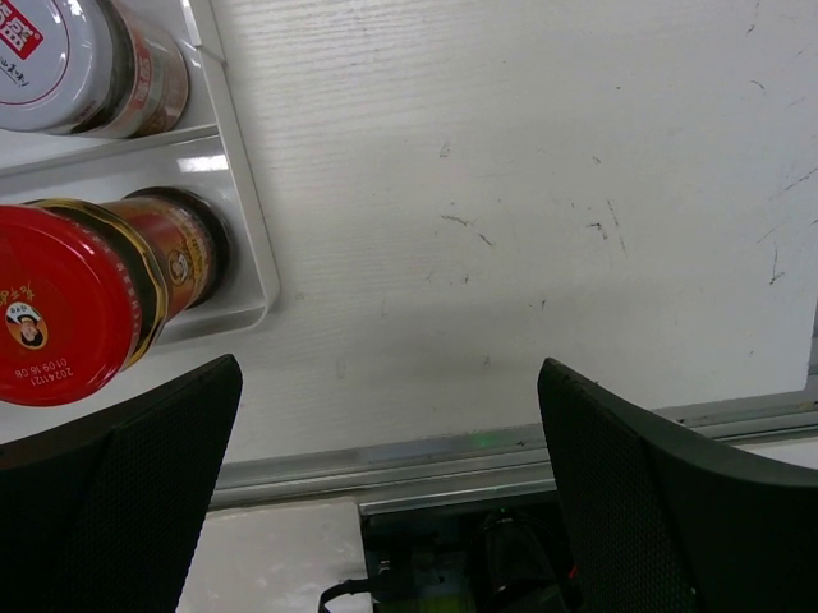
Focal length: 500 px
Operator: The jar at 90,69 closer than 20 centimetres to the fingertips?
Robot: Yes
